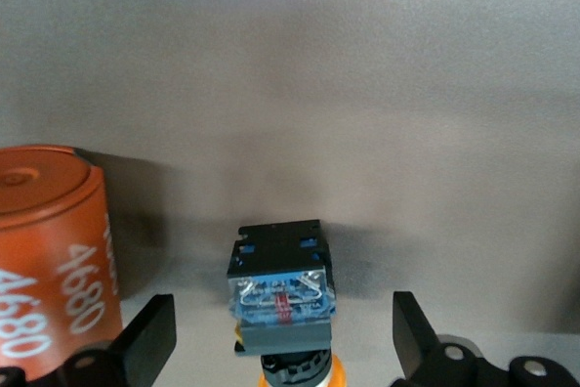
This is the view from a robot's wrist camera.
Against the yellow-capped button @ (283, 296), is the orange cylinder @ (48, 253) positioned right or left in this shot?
left
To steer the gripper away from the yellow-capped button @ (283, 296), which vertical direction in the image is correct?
down
